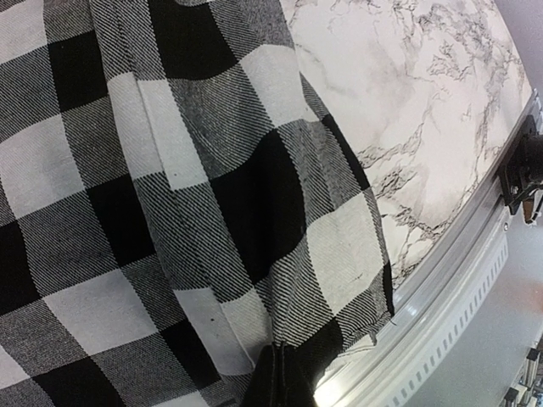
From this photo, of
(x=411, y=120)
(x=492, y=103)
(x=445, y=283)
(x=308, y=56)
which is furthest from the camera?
(x=492, y=103)

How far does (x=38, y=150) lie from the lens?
0.300 ft

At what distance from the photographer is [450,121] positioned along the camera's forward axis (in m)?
0.210

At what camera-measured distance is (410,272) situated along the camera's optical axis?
0.193 m

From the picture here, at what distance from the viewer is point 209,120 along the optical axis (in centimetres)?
10.6

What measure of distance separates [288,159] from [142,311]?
8.8 cm

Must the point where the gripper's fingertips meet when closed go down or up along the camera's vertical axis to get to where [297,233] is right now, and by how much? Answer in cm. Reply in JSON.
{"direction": "up", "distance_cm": 4.4}

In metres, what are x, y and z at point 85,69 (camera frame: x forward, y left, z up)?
(0.096, 0.084, 0.061)

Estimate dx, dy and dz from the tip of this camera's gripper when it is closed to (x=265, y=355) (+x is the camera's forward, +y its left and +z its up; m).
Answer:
(-0.011, 0.005, 0.007)

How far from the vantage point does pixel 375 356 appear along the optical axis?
187 millimetres

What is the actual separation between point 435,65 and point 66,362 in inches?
12.72

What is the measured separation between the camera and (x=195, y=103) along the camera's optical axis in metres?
0.104

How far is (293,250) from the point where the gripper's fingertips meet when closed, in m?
0.040

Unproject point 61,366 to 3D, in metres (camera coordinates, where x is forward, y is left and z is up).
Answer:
(0.088, 0.095, -0.069)

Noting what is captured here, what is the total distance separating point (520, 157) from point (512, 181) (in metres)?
0.043

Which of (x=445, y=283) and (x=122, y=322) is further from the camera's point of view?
(x=445, y=283)

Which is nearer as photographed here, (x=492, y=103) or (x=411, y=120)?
(x=411, y=120)

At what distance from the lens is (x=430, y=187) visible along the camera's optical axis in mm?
199

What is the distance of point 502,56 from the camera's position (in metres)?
0.278

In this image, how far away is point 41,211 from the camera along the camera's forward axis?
9.2 centimetres

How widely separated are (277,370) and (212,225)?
0.053 meters

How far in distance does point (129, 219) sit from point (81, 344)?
0.201 ft

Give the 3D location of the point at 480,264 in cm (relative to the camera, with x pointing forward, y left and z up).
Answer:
(24.6, -21.5, -5.9)

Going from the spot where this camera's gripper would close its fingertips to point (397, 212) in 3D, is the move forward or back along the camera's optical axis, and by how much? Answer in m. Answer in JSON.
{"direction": "forward", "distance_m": 0.091}

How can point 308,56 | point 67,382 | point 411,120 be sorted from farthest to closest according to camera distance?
point 411,120 > point 308,56 > point 67,382

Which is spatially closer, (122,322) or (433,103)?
(122,322)

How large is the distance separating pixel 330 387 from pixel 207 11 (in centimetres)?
23.3
